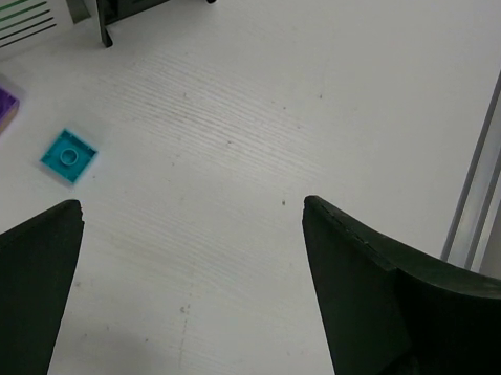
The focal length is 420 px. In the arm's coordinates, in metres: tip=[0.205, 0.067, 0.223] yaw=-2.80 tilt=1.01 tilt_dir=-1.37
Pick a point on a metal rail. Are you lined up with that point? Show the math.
Metal rail: pixel (498, 130)
Going straight down, the gripper lands at: (149, 204)
Offset right in the image ≈ 0.365 m
Offset up in the image ≈ 0.073 m
Image right, in the arm's axes = (cos(yaw), sin(yaw)) = (cos(-2.80), sin(-2.80)) = (-0.942, -0.335)
Image up, in the arm's axes = (-sin(yaw), cos(yaw)) = (0.335, -0.942)
Move = offset right * image right + offset up * image up = 0.365 * (-0.942, -0.335) + 0.073 * (0.335, -0.942) = (-0.319, -0.191) m
Goal = tip + move = (0.205, 0.067) + (-0.319, -0.191) = (-0.114, -0.124) m
Distance to move = sqrt((-0.319)^2 + (-0.191)^2) = 0.372 m
Lined up (within 0.02 m)? 0.372 >= 0.02, so no
